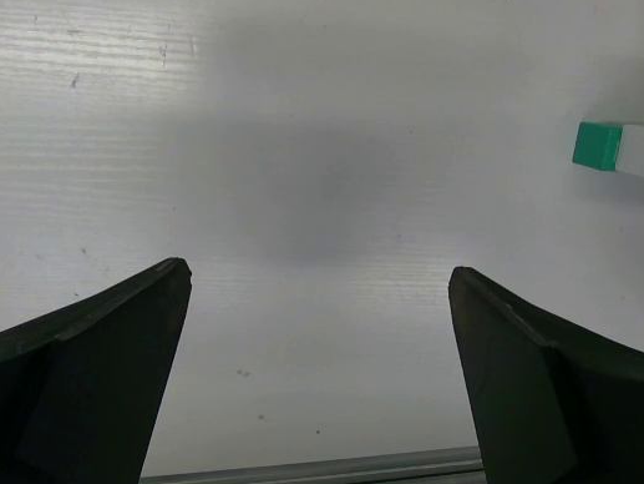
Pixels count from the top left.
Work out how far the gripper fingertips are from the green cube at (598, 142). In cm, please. 26.6cm.
